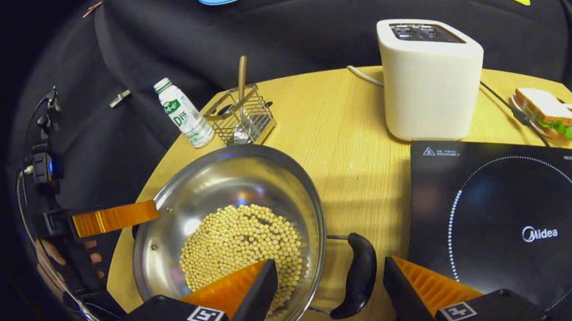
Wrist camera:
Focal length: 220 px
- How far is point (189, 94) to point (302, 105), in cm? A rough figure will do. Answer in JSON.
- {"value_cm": 54}
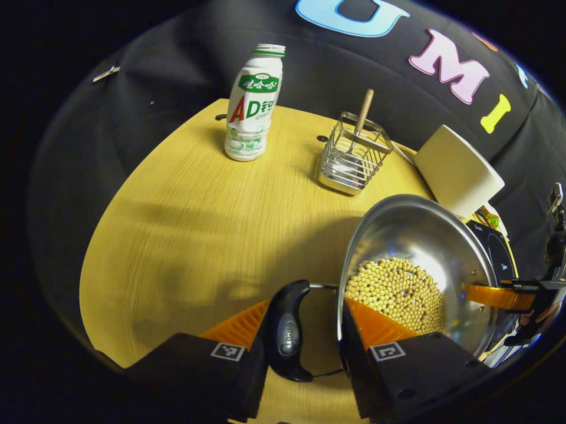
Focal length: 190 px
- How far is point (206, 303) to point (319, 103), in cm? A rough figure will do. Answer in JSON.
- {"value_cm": 61}
